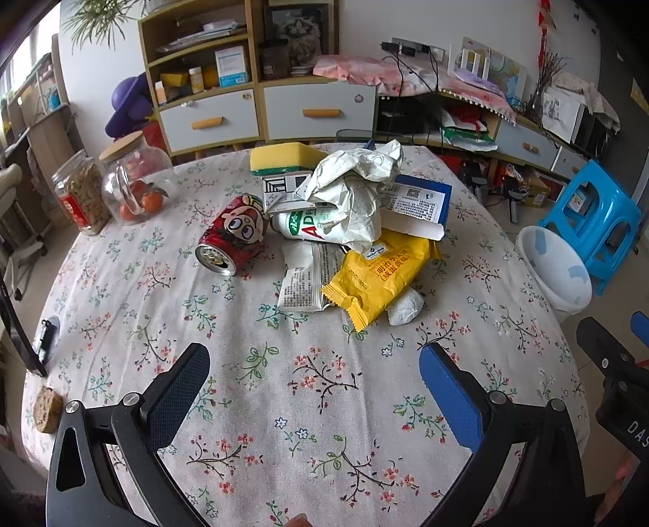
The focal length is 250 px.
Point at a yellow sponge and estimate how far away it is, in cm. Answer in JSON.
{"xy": [284, 156], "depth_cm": 21.4}
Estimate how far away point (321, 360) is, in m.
0.192
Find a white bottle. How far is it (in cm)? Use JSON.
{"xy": [300, 225], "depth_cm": 23.8}
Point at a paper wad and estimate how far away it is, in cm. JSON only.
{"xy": [406, 306], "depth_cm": 20.1}
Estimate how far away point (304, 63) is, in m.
0.644
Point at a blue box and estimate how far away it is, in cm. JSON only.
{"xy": [422, 203], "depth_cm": 20.2}
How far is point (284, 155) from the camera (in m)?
0.214
